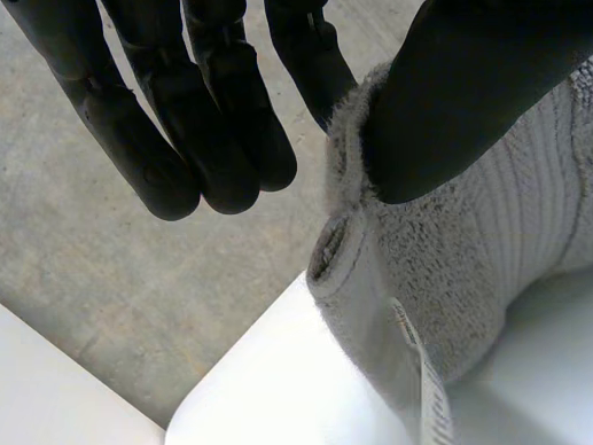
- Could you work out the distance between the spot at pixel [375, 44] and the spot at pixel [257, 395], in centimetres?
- Estimated: 45.1 cm.
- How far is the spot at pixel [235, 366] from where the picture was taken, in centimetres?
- Approximately 53.0 cm.
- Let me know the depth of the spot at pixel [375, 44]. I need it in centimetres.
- 58.8 cm, roughly.
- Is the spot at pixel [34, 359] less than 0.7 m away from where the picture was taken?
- yep
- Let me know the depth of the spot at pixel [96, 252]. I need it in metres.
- I'd say 0.535 m.
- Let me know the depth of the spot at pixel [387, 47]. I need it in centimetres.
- I'd estimate 59.2 cm.
